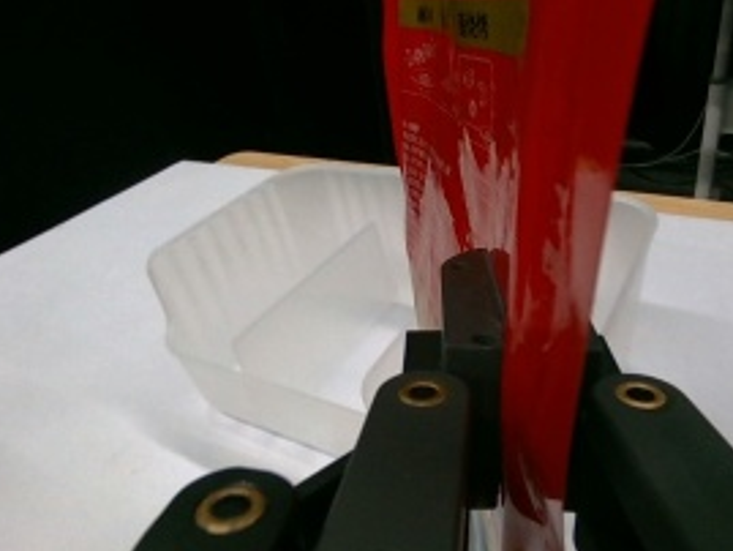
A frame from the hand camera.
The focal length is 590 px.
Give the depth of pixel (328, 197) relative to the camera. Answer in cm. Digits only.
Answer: 38.8
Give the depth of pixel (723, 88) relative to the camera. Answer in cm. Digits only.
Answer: 135.4
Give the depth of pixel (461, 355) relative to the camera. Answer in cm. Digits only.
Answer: 8.2
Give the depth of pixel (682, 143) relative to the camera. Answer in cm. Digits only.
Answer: 157.9
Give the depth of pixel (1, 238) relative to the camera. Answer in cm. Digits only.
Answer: 110.1
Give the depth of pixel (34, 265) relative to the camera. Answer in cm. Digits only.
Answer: 55.3
